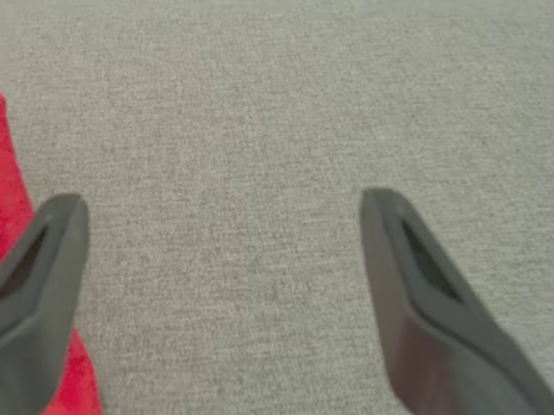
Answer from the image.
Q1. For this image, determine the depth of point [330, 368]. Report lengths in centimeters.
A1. 19.7

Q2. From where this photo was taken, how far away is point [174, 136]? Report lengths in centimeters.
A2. 26.9

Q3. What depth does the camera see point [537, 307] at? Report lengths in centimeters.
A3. 21.9

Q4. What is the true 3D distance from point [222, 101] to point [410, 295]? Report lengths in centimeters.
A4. 20.9

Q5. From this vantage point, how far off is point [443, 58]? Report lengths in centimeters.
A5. 32.8

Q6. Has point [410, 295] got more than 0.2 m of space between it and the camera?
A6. No

